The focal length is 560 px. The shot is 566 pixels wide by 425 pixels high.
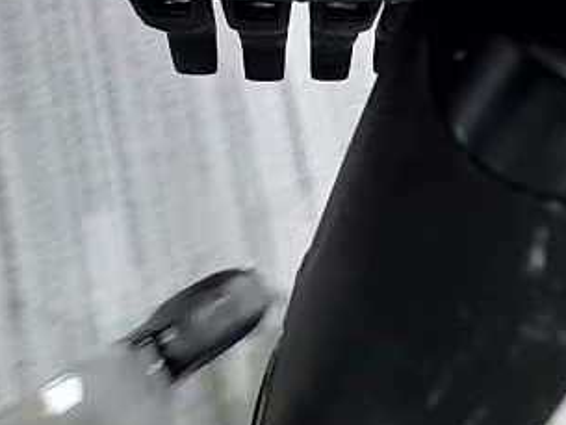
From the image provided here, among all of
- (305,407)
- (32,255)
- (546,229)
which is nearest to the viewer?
(546,229)

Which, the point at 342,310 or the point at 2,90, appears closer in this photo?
the point at 342,310

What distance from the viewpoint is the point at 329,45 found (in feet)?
0.470

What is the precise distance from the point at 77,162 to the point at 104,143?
1.26 inches

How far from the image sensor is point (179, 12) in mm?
121

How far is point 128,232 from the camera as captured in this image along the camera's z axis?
0.583m

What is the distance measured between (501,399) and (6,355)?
577 millimetres

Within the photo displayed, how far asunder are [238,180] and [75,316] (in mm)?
203

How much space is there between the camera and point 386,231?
6.4cm

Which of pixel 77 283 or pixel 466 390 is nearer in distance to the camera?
pixel 466 390

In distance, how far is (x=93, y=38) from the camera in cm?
58.5

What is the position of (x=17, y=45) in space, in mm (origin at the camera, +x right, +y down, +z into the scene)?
(-266, -169, 572)

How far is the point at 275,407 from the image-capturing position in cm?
8.8

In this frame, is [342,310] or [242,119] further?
[242,119]

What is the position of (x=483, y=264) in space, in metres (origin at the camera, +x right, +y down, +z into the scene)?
(0.021, 0.005, 0.059)

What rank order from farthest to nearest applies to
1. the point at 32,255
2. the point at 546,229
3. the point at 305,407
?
1. the point at 32,255
2. the point at 305,407
3. the point at 546,229

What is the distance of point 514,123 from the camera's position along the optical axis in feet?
0.169

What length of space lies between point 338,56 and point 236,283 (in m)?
0.451

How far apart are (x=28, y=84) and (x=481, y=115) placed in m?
0.599

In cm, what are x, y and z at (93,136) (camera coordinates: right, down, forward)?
(-19.1, -7.8, 58.1)

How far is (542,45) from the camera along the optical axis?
0.159 feet

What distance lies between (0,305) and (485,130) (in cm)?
58.9

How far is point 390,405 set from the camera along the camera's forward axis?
0.073 m
